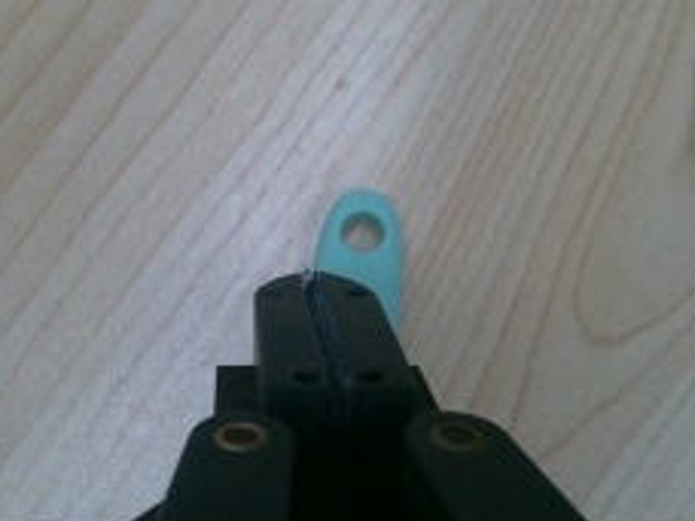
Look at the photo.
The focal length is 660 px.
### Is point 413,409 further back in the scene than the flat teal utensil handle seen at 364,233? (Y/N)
N.

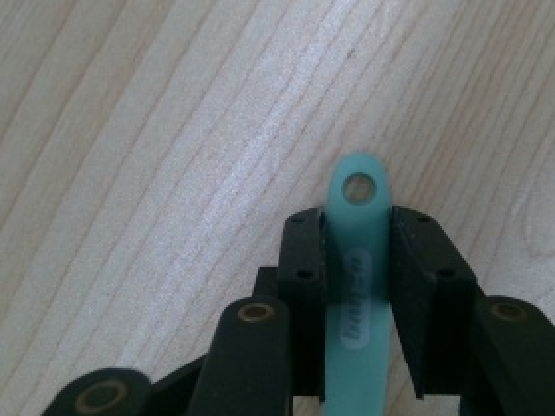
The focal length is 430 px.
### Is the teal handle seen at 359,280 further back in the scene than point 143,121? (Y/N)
N.

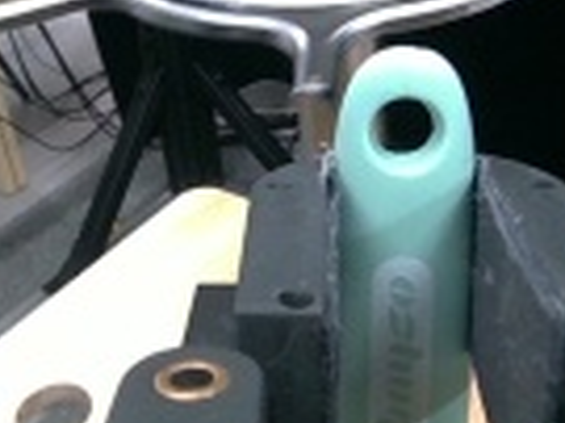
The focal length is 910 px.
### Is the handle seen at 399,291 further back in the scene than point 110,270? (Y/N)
N.

